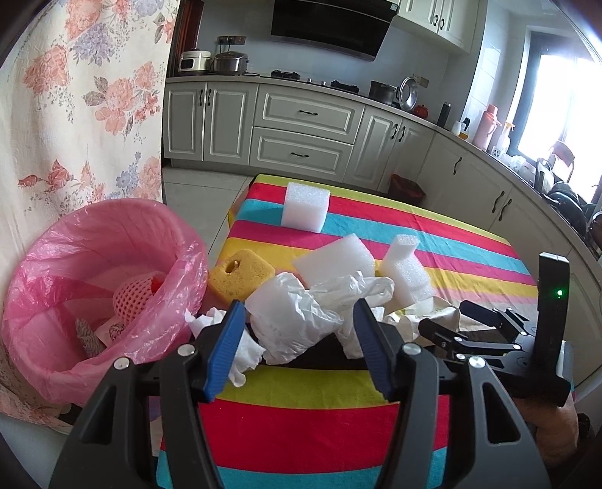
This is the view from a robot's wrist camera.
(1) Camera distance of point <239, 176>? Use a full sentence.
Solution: Point <239, 176> has a depth from the camera of 175.7cm.
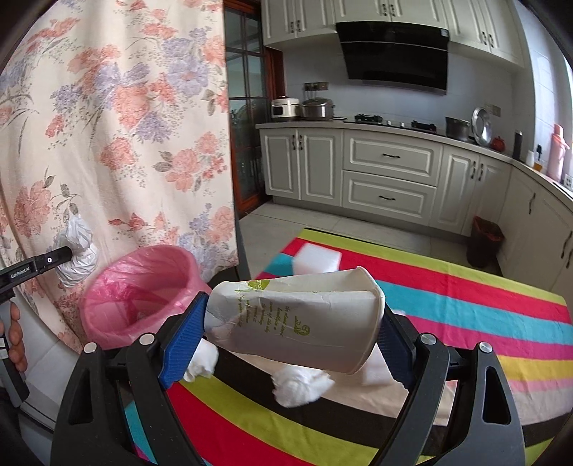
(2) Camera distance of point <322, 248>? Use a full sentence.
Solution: Point <322, 248> has a depth from the camera of 39.6cm.
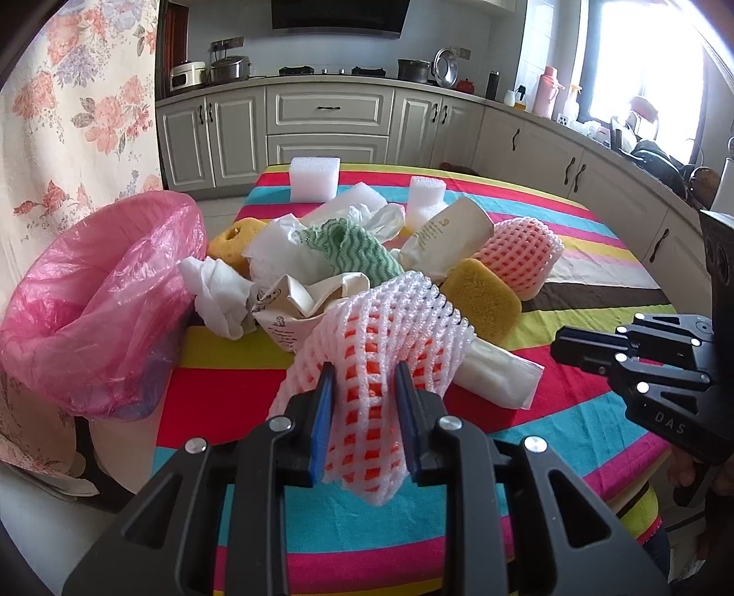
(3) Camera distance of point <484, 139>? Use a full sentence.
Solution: Point <484, 139> has a depth from the camera of 145.4cm.
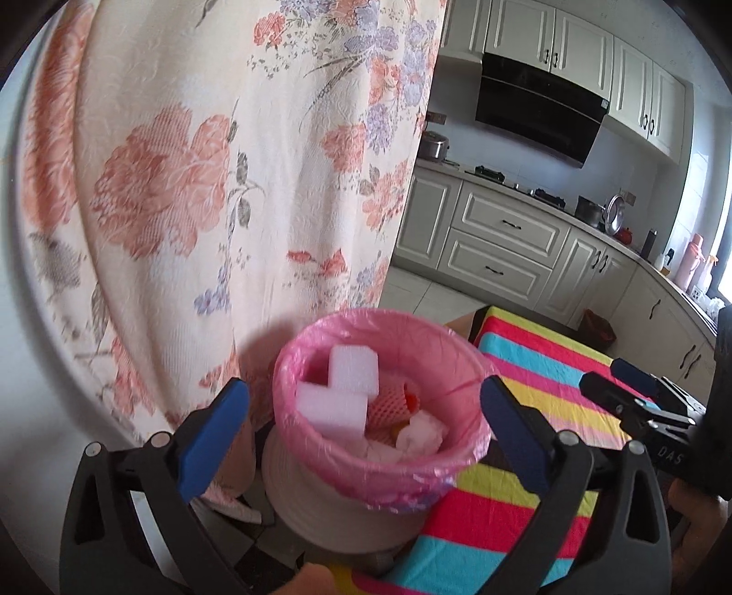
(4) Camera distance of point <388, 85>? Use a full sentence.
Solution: Point <388, 85> has a depth from the camera of 33.3cm.
